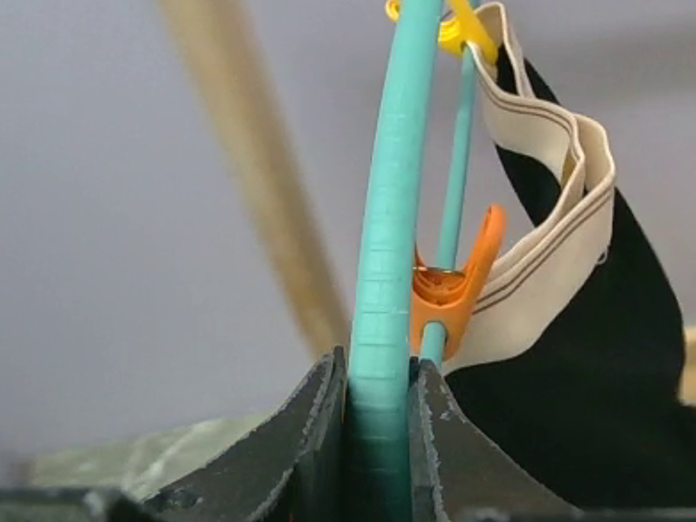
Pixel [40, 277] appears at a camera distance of 577mm.
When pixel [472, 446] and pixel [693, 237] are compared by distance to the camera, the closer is pixel [472, 446].
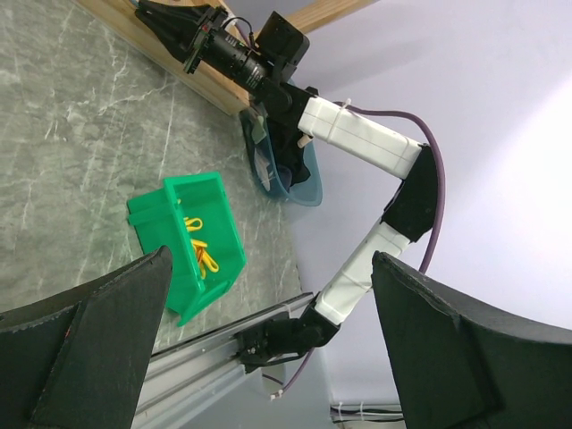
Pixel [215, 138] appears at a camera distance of 685mm.
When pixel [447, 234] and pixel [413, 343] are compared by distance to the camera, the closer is pixel [413, 343].
